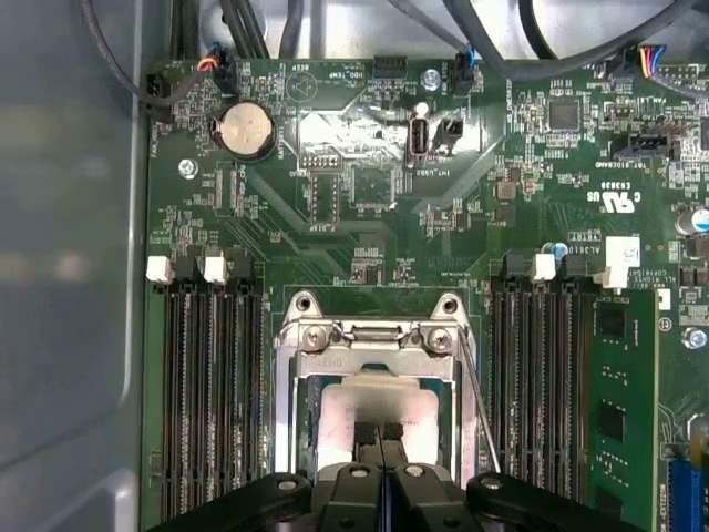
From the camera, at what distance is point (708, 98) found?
16.8 centimetres

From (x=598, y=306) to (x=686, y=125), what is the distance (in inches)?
3.21

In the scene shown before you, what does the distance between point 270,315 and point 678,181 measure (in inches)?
6.50

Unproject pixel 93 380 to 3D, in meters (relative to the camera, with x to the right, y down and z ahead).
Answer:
(-0.085, 0.036, 0.144)

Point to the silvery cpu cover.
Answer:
(337, 419)

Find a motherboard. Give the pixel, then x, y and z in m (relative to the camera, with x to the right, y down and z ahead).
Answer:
(366, 222), at (0.006, -0.019, 0.170)

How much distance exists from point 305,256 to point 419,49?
100mm

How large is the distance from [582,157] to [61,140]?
7.03 inches

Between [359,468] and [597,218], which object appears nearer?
[359,468]

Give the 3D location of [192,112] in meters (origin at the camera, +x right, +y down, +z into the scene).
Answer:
(-0.063, -0.063, 0.173)

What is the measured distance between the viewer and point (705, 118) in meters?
0.168

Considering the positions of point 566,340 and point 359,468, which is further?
point 566,340

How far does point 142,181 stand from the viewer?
0.170 m

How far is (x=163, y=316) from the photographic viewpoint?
0.168 metres

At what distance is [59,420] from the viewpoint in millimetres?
128

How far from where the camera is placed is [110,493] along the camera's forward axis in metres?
0.156

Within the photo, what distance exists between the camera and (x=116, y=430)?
0.156 meters

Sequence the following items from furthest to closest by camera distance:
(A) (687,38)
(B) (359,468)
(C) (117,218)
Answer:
(A) (687,38), (C) (117,218), (B) (359,468)

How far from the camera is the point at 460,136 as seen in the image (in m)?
0.162

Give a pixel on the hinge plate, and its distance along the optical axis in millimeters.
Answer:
[377,334], 163 millimeters
